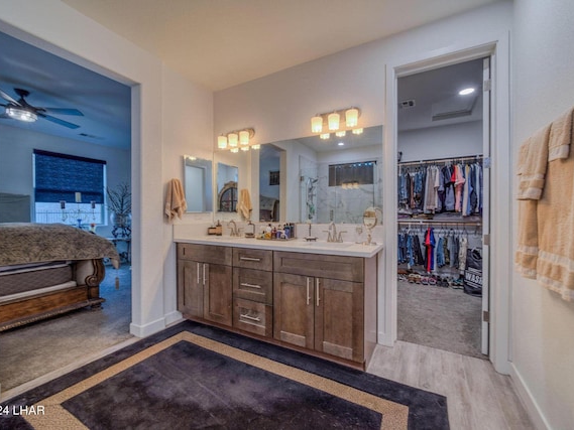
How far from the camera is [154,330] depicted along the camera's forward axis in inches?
98.8

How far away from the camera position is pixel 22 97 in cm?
345

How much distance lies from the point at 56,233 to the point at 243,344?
247cm

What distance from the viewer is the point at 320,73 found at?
2.54m

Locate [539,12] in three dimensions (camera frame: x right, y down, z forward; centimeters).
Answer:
(146, -117, 139)

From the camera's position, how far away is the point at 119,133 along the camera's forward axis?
5.19 meters

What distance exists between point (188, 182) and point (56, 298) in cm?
190

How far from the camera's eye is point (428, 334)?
2.37 meters

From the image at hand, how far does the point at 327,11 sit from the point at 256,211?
78.7 inches

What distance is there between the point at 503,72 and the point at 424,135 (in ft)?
9.46

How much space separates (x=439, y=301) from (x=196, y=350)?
3011 mm

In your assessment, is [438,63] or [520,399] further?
[438,63]

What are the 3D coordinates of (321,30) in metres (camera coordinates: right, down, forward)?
(0.30, -1.61, 2.15)

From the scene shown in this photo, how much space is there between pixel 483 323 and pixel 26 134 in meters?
7.71

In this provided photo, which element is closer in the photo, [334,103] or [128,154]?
[334,103]

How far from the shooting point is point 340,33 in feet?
7.17

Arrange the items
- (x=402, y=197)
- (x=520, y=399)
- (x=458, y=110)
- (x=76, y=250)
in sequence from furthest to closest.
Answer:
1. (x=402, y=197)
2. (x=458, y=110)
3. (x=76, y=250)
4. (x=520, y=399)

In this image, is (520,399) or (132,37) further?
(132,37)

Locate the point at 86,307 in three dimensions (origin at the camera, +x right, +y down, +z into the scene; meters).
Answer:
(-2.43, 1.13, 3.10)

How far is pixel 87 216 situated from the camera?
588 centimetres

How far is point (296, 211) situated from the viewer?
271 centimetres

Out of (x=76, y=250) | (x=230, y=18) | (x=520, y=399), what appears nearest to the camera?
(x=520, y=399)

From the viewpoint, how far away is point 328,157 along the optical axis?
2585mm
